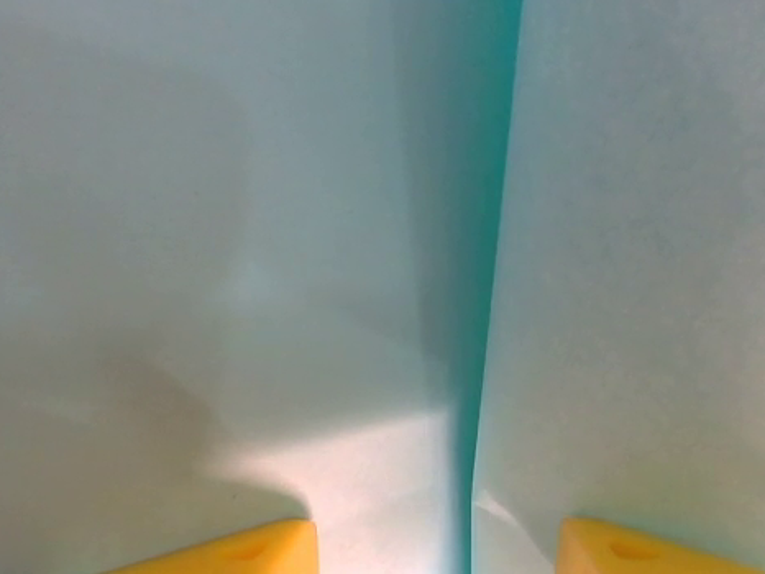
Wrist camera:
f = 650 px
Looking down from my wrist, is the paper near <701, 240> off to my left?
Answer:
No.
